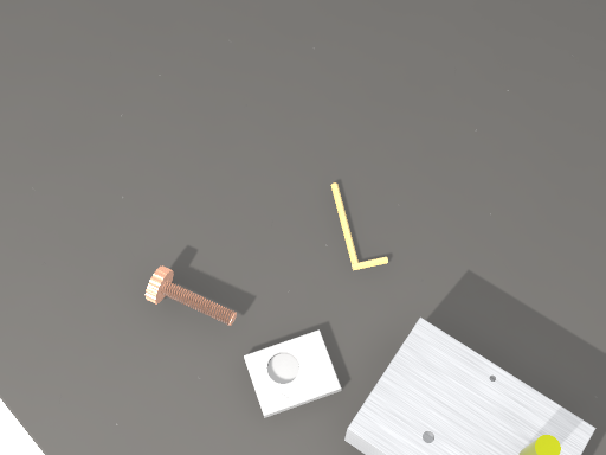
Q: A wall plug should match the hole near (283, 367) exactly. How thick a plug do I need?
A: 2.4 cm
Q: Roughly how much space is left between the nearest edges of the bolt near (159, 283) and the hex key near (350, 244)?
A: 9.9 cm
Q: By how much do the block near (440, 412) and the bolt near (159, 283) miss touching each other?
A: 11.8 cm
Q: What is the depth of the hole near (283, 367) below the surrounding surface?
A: 0.5 cm
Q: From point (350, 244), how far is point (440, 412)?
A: 16.0 cm
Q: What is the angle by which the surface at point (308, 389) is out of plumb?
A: 90°
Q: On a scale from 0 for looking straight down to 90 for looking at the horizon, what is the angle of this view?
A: 22°
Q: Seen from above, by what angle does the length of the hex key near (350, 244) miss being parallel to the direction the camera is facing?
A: 13°
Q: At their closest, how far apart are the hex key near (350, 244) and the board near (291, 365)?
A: 5.7 cm
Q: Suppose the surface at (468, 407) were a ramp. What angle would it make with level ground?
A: 0°
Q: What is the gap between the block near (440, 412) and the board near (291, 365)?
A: 2.2 cm
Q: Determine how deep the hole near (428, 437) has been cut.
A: 0.5 cm
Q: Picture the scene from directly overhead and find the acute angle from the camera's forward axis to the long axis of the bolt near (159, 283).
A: 65°
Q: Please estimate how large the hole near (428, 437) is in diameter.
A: 0.8 cm
